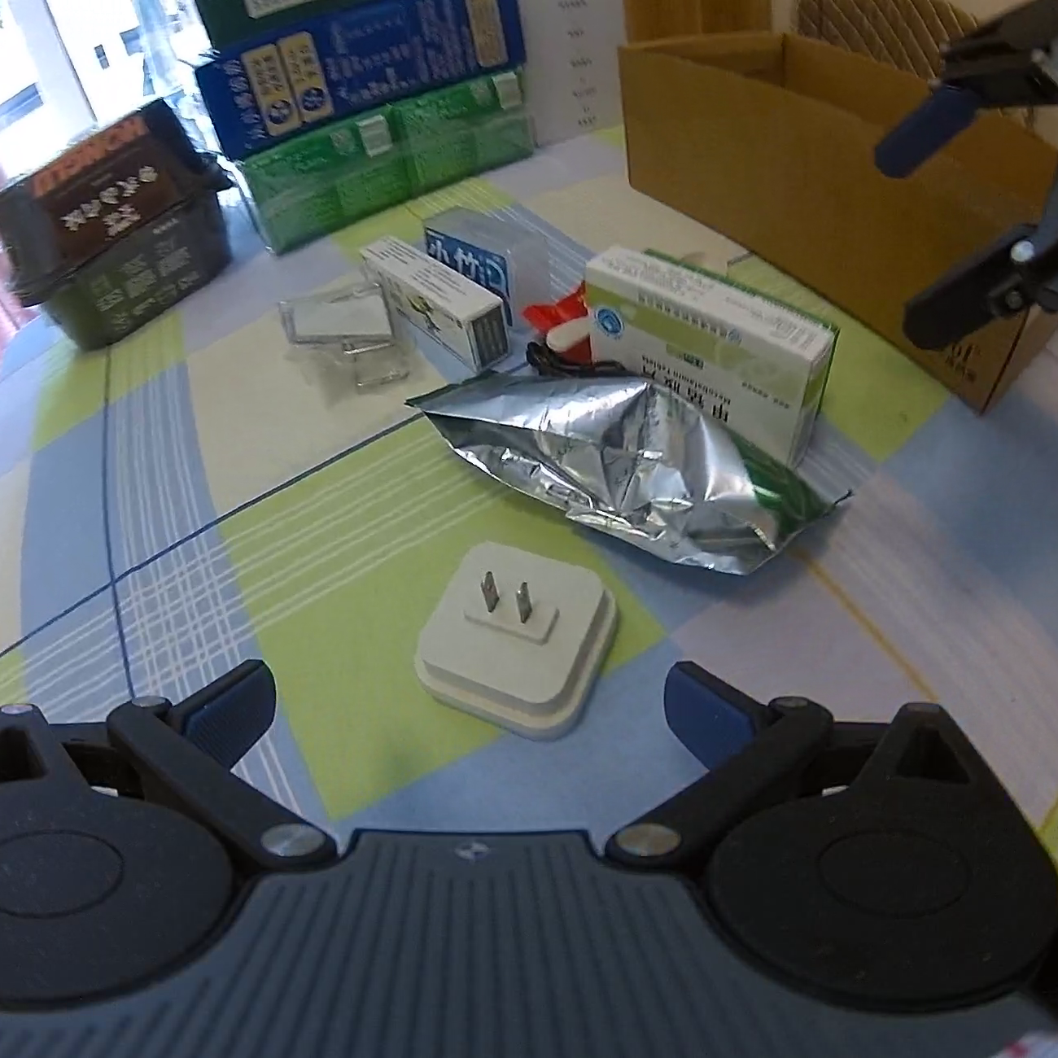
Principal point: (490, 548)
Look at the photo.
### Roughly where is the silver foil pack relative to the camera, in inches? Use x right, y up, z backward for the axes and give x, y, z.
2.5, 0.9, -9.2

